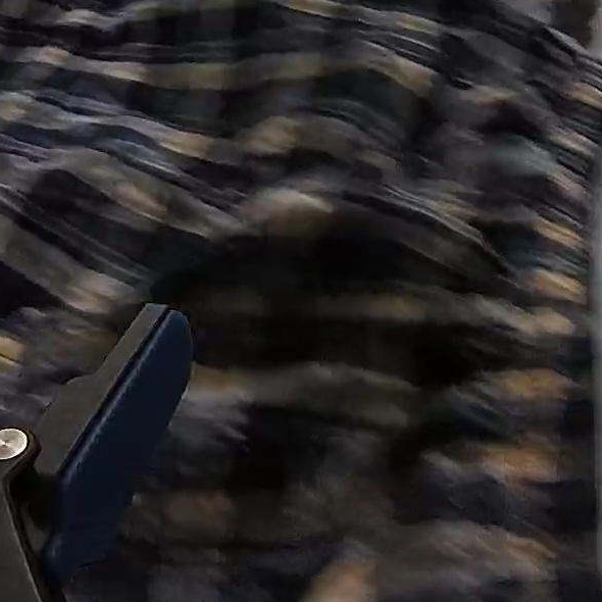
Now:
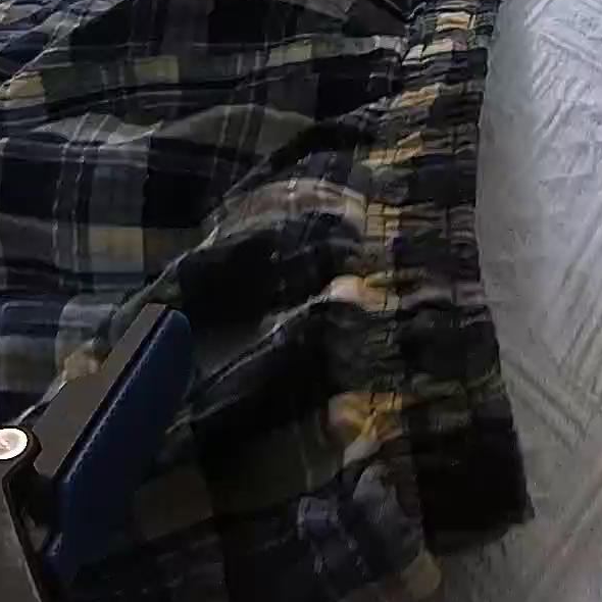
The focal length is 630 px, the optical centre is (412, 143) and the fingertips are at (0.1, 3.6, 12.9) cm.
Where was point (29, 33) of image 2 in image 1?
[53, 161]
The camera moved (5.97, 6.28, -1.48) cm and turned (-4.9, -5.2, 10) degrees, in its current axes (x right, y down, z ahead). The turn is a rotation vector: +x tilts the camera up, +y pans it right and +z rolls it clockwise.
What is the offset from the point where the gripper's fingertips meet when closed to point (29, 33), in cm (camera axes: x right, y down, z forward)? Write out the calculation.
Same point in image 1: (53, 161)
Lens distortion: too large to triangulate
Depth ≈ 25.4 cm
Right of the camera ≈ -18.1 cm
Down from the camera ≈ -5.2 cm
Offset = (right, down, depth) - fingertips = (-18.1, -5.2, 25.4) - (0.1, 3.6, 12.9) = (-18.2, -8.8, 12.5) cm
Would closing now pinch that exact spot? no
